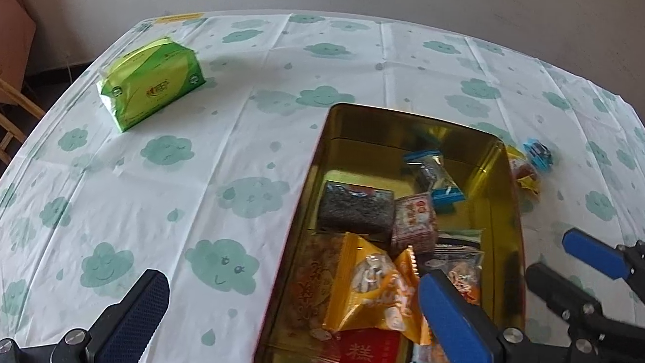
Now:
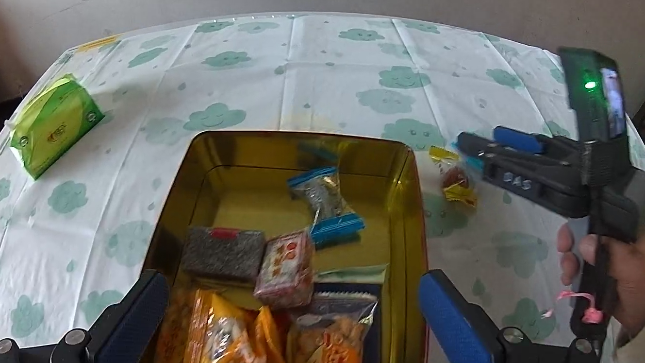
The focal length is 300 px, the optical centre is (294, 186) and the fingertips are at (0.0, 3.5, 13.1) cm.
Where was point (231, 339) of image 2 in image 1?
[382, 274]
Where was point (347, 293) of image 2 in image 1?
[460, 246]
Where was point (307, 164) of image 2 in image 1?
[409, 145]
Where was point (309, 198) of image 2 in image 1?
[423, 171]
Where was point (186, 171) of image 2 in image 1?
[325, 133]
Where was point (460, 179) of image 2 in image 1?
[531, 173]
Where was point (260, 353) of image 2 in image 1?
[410, 284]
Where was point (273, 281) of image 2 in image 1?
[411, 228]
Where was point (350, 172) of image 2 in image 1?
[447, 157]
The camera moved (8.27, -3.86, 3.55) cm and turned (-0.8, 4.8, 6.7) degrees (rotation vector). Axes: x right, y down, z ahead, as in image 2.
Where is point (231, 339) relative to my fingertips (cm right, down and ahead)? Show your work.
Same point in image 1: (382, 274)
Lens distortion: too large to triangulate
Estimated depth ≈ 14.9 cm
Right of the camera ≈ -3.5 cm
Down from the camera ≈ 8.6 cm
From the fingertips = (right, down, depth) − fingertips = (-3.5, 8.6, 14.9) − (0.0, 3.5, 13.1) = (-3.5, 5.1, 1.8) cm
Between the fingers? no
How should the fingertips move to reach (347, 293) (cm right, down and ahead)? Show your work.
Same point in image 1: (460, 246)
Lens distortion: too large to triangulate
Estimated depth ≈ 17.9 cm
Right of the camera ≈ 3.3 cm
Down from the camera ≈ 6.8 cm
From the fingertips = (right, down, depth) − fingertips = (3.3, 6.8, 17.9) − (0.0, 3.5, 13.1) = (3.3, 3.3, 4.8) cm
Between the fingers? no
